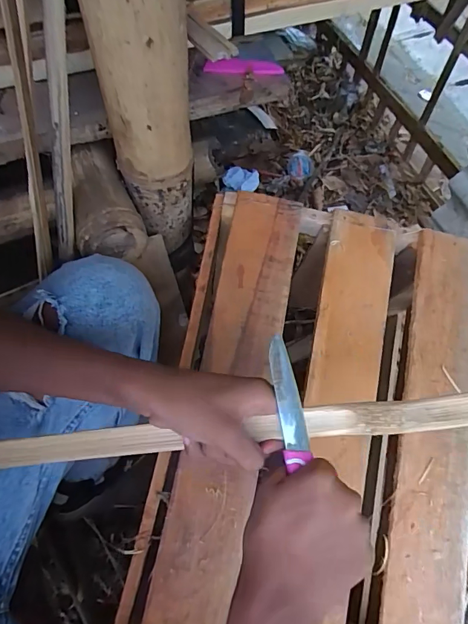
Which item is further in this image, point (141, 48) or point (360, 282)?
point (360, 282)

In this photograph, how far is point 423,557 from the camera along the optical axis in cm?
45.3

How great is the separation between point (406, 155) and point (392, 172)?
0.08 metres

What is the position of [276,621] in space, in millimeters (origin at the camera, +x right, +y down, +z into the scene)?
(26, 191, 260)

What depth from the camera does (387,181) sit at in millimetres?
1196

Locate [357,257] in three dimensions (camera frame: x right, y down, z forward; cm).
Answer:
(15.4, -6.8, 52.5)

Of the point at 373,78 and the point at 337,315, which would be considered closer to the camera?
the point at 337,315

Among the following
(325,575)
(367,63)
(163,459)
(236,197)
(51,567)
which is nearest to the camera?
(325,575)

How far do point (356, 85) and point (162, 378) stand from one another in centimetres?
133.1

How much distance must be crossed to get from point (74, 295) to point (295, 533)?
0.28 metres

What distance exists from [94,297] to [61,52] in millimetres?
212

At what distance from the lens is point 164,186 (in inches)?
19.00

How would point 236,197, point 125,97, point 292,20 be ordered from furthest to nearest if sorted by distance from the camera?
point 292,20 → point 236,197 → point 125,97

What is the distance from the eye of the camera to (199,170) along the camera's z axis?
0.62 metres

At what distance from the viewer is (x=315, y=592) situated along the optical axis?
27.0 centimetres

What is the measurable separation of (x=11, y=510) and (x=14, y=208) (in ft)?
1.18

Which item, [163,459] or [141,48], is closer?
[141,48]

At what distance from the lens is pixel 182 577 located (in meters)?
0.43

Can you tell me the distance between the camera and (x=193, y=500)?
1.471ft

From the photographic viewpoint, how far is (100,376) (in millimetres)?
329

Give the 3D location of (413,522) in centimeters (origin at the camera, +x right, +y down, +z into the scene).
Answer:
(19.8, 23.1, 46.1)

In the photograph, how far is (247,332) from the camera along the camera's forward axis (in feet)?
1.63

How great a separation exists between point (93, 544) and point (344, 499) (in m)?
0.63
